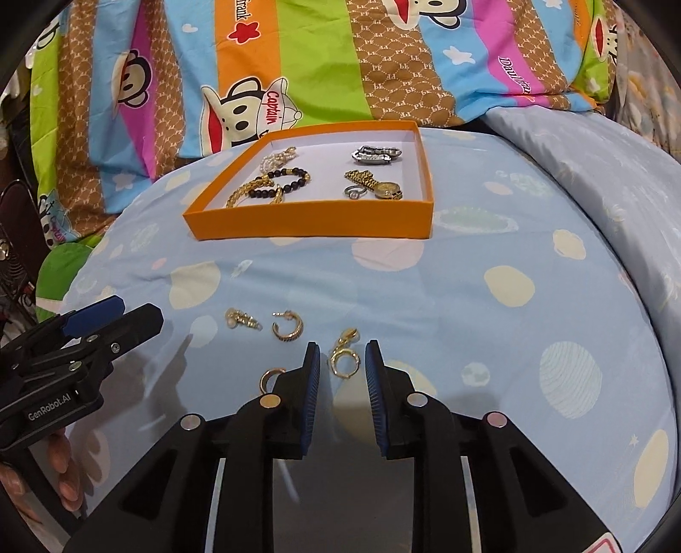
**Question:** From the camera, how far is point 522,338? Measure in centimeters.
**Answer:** 11.9

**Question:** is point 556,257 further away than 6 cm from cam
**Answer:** yes

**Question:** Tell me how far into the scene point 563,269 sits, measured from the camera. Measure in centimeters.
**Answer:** 14.1

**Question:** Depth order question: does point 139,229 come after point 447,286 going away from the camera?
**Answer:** yes

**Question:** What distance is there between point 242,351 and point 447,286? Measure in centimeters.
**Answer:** 12.7

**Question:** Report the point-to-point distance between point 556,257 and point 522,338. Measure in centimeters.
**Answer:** 8.6

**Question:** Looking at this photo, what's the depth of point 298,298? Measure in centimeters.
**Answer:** 16.1

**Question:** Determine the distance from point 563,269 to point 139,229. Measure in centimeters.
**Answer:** 45.9

